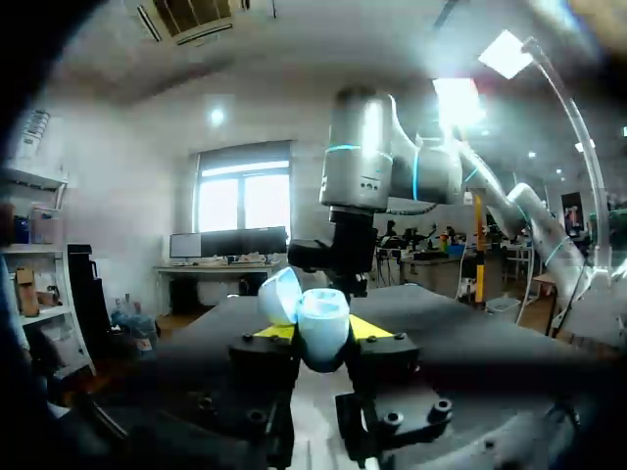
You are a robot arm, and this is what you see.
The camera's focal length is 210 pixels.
- the case at column 321, row 325/pixel column 157, row 192 closer to camera: case at column 321, row 325
- camera depth of pixel column 310, row 203 (meters): 2.9
- depth to pixel column 236, row 215 (meters): 2.9
- pixel column 230, row 222 farther than pixel column 266, row 111 by (meters): 0.8
- pixel column 274, row 129 camera distance (meters): 2.5
- measured distance pixel column 234, row 240 to the case at column 321, row 325 (meters): 2.6
- 3D dist pixel column 230, row 222 to pixel column 274, row 129 (meters): 1.5
- real distance pixel column 157, row 192 to pixel column 266, row 111 (meters): 1.9
